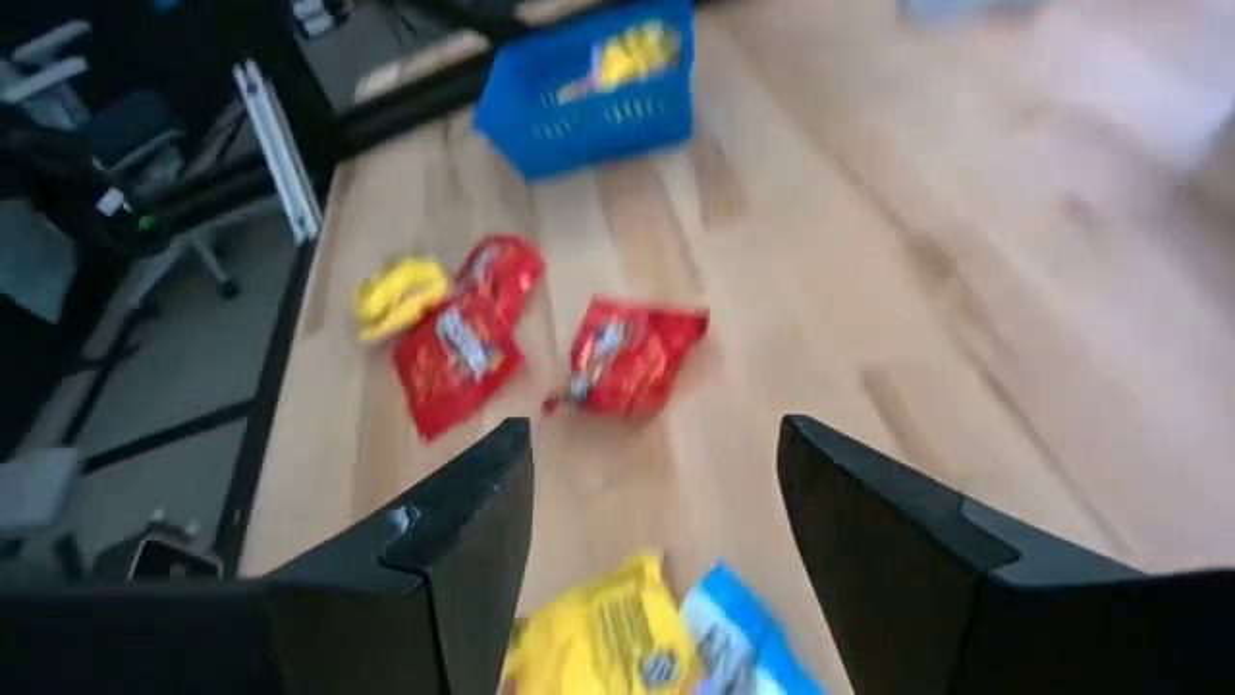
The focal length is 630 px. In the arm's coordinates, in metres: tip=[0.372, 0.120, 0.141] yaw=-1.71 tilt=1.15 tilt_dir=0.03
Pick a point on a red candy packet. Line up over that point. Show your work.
Red candy packet: at (498, 273)
Spot straight below the gripper: (793, 663)
Gap right in the image ≈ -0.131 m
Gap up in the image ≈ 0.228 m
Image right, in the arm's axes = (cos(yaw), sin(yaw)) = (cos(-1.71), sin(-1.71)) = (-0.139, -0.990)
Image up, in the arm's axes = (-sin(yaw), cos(yaw)) = (0.990, -0.139)
Move = gap right × image right + gap up × image up = -0.131 × (-0.139, -0.990) + 0.228 × (0.990, -0.139) = (0.244, 0.098) m
Target = tip + move = (0.372, 0.120) + (0.244, 0.098) = (0.616, 0.218) m
Distance to move = √(0.244² + 0.098²) = 0.263 m
Already lined up (within 0.02 m)? 0.263 ≥ 0.02, so no
